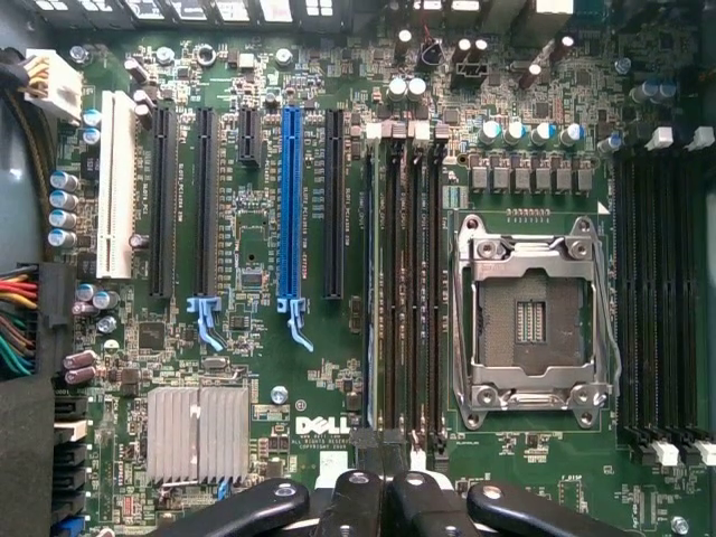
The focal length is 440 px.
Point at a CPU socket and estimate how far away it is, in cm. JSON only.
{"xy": [530, 319], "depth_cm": 21.4}
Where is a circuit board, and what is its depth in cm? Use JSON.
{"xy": [573, 463], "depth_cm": 21.3}
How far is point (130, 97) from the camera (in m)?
0.213
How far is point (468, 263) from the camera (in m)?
0.214
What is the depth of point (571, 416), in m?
0.214
